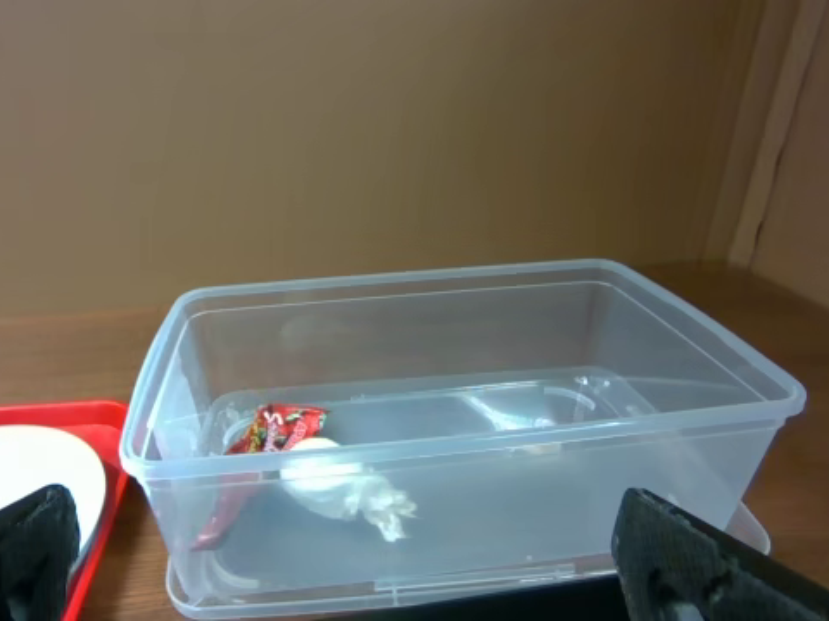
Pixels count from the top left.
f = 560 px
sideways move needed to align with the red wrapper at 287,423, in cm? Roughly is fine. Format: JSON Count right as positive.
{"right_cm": -4}
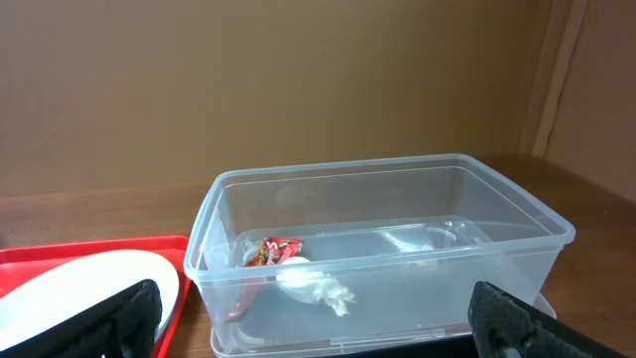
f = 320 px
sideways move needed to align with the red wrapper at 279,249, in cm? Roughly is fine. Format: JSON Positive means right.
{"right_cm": -4}
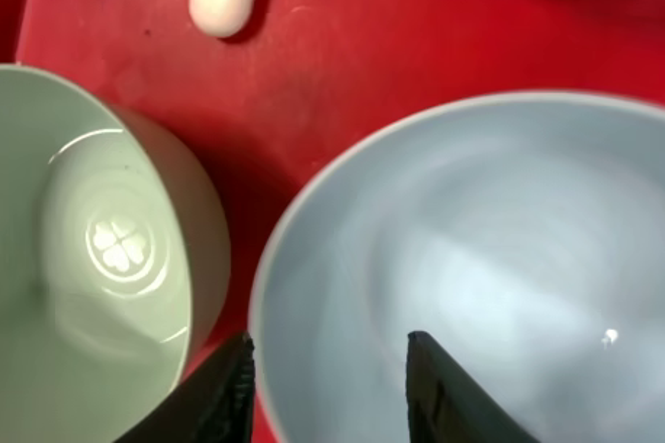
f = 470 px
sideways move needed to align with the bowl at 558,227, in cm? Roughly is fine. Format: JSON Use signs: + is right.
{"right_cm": 6}
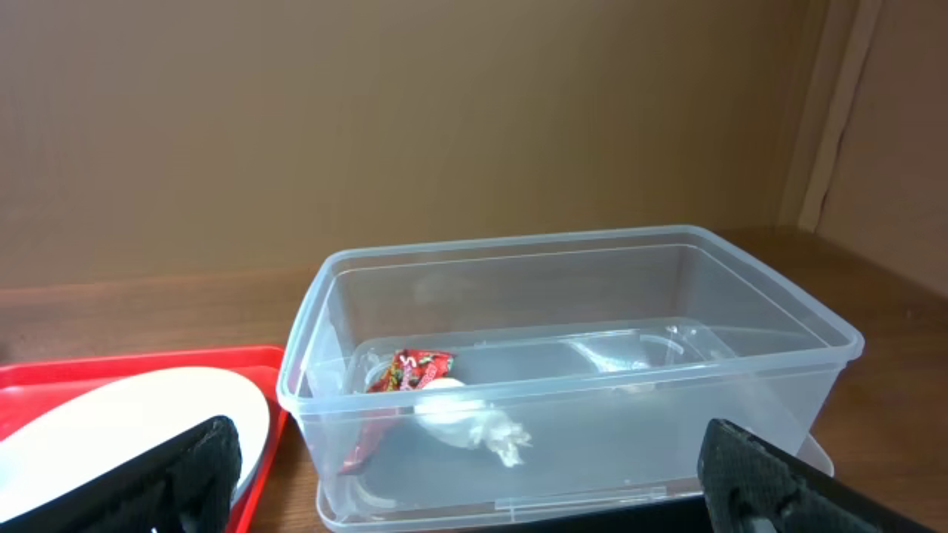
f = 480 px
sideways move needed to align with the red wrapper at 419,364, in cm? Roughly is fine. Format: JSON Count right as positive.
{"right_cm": -4}
